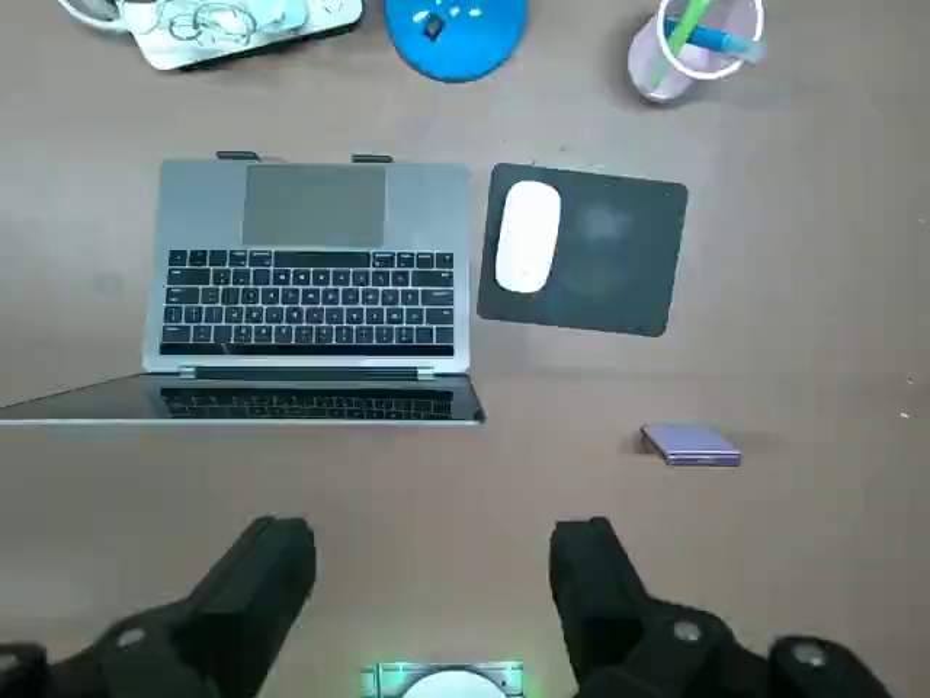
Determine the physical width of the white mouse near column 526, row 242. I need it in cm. about 5.6 centimeters
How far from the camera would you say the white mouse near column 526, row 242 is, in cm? about 57.3 centimeters
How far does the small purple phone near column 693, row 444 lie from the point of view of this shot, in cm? about 57.1 centimeters
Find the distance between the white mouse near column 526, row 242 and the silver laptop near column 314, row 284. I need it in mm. about 214 millimeters
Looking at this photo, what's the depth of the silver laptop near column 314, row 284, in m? about 0.537 meters
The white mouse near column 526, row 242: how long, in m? about 0.111 meters
